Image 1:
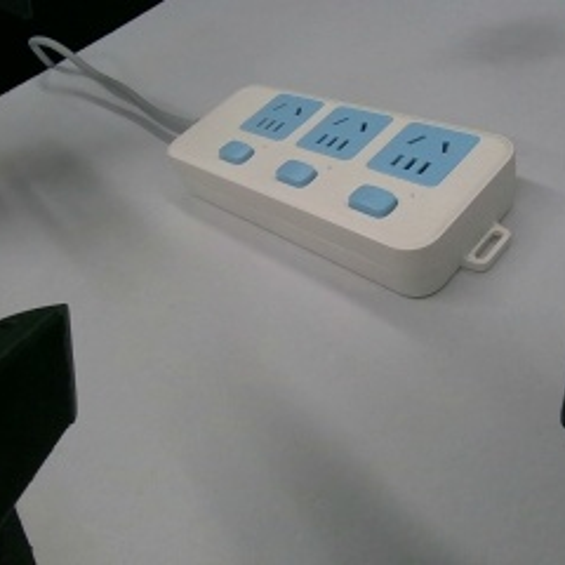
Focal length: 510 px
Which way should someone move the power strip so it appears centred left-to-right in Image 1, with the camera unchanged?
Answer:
left
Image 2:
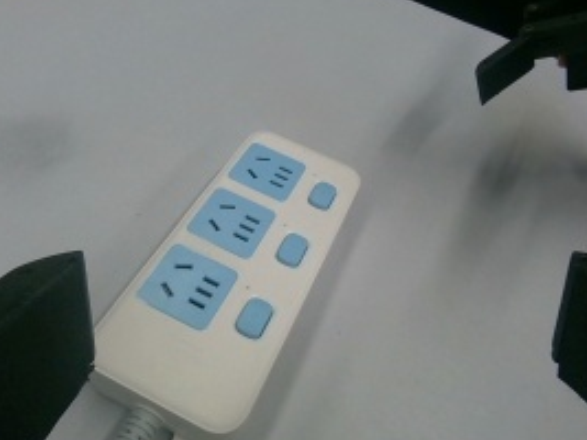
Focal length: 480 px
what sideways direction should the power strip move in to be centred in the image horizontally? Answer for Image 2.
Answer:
right
